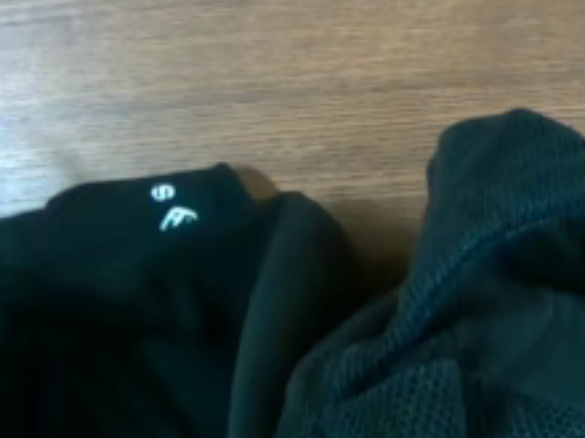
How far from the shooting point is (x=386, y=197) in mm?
416

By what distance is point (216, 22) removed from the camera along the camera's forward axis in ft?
1.420

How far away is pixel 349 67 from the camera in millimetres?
423

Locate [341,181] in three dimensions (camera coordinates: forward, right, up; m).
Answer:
(0.419, 0.025, 0.018)

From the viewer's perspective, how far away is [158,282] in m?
0.401

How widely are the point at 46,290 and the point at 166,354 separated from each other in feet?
0.194

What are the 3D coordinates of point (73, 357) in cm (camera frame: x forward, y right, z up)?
(40.3, -9.3, -6.1)

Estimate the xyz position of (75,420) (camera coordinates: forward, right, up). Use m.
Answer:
(0.396, -0.091, -0.088)

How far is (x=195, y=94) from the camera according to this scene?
432 mm

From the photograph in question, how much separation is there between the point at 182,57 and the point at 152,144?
0.045 m

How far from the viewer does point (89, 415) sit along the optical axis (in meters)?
0.397

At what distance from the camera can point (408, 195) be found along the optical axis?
0.416 meters

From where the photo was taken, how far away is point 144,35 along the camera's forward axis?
43.7cm

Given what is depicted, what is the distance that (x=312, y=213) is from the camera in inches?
15.63
